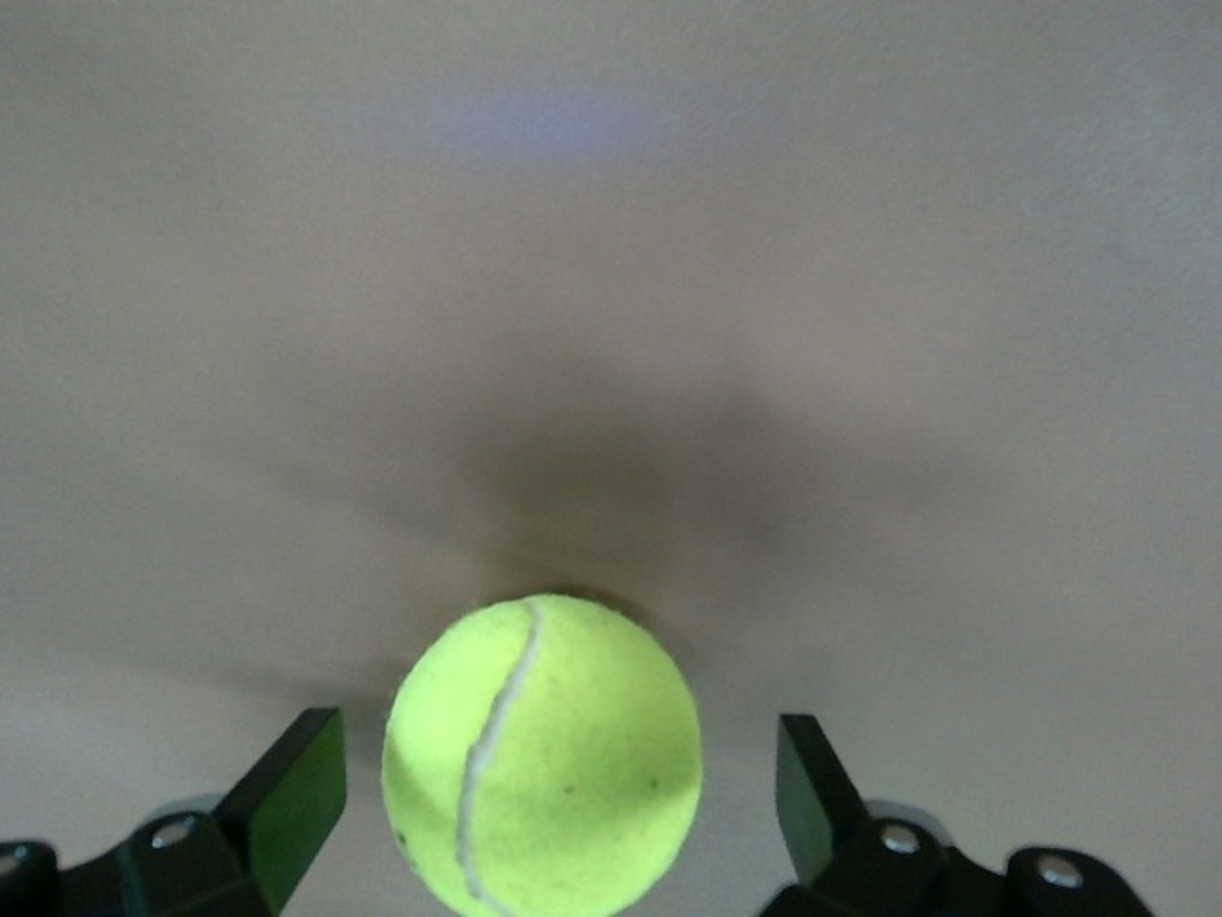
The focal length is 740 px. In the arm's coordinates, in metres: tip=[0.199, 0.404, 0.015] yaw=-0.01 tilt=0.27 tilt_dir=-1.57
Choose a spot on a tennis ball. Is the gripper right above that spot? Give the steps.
Tennis ball: at (545, 755)
Where the gripper would land: (567, 730)
Gap right in the picture ≈ -0.003 m
Gap up in the picture ≈ 0.009 m, ignoring height (the point only appears below the landing spot because of the viewpoint)
Picture right, in the arm's axes = (cos(yaw), sin(yaw)) = (cos(-0.01), sin(-0.01)) = (1.000, -0.010)
Picture up, in the arm's axes = (-sin(yaw), cos(yaw)) = (0.010, 1.000)
Move = gap right · picture right + gap up · picture up = -0.003 · (1.000, -0.010) + 0.009 · (0.010, 1.000) = (-0.003, 0.009) m
New position = tip + move = (0.199, 0.404) + (-0.003, 0.009) = (0.196, 0.413) m
Length of the move = √((-0.003)² + 0.009²) = 0.009 m
Lined up (within 0.02 m)? 0.009 < 0.02, so yes
